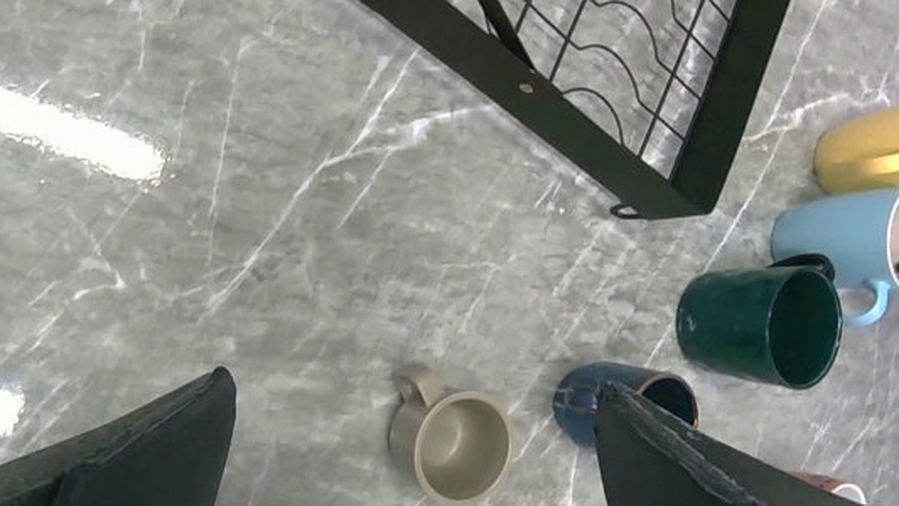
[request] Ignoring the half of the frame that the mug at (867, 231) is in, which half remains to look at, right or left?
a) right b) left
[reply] b
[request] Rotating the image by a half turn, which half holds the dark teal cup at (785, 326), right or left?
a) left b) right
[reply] a
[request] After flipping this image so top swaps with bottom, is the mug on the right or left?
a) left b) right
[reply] b
